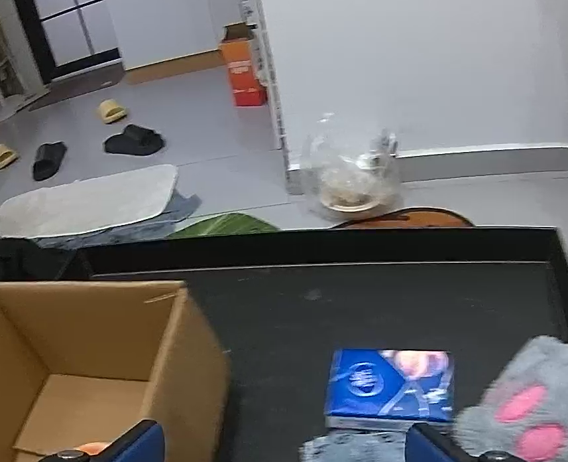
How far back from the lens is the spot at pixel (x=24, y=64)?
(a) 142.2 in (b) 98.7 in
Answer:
b
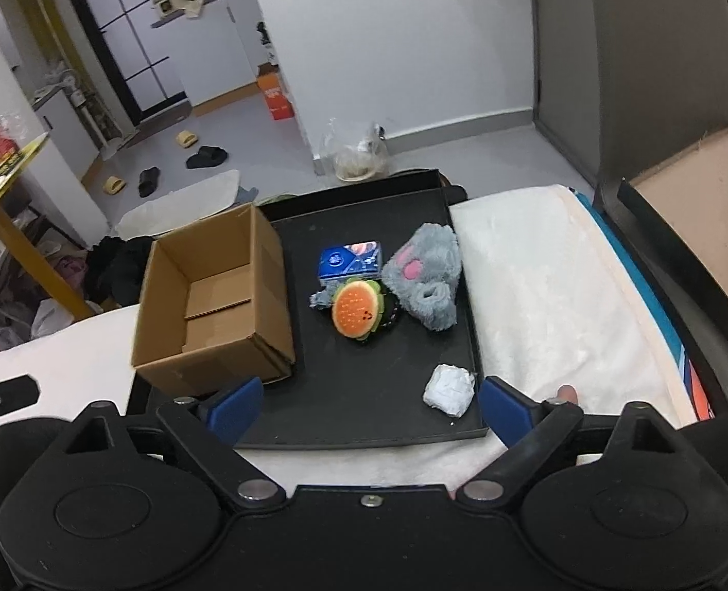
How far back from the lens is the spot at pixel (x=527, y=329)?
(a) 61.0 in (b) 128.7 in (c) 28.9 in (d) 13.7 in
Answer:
d
